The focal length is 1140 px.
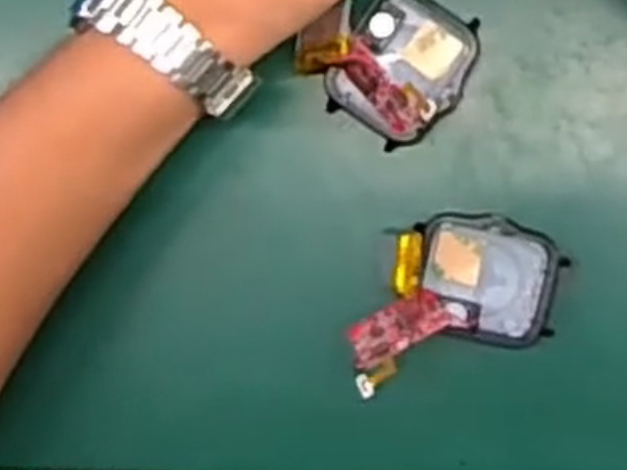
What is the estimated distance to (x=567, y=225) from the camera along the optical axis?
0.359 meters

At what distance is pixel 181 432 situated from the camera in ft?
1.253

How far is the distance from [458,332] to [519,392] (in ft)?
0.093

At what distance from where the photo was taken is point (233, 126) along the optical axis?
1.220 feet

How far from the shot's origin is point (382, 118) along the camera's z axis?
35.7cm

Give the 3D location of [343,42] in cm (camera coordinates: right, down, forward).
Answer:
(0.9, -6.0, 35.2)

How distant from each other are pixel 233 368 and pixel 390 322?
0.198 feet

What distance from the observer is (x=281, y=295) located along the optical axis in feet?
1.247

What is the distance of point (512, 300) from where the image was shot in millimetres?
360

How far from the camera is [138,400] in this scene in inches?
14.97

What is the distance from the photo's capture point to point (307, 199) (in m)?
0.376

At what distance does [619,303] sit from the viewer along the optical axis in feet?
1.183

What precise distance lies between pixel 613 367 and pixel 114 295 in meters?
0.164

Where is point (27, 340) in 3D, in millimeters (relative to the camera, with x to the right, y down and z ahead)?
(-89, 33, 357)

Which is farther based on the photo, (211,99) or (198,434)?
(198,434)

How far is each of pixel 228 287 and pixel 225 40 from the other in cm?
9.7

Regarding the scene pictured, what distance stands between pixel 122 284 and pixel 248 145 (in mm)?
62

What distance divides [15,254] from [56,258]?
0.70 inches

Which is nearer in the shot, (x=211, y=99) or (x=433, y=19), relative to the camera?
(x=211, y=99)

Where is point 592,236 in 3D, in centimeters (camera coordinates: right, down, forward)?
(8.8, 0.1, 35.9)

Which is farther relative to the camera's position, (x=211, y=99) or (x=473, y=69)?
(x=473, y=69)
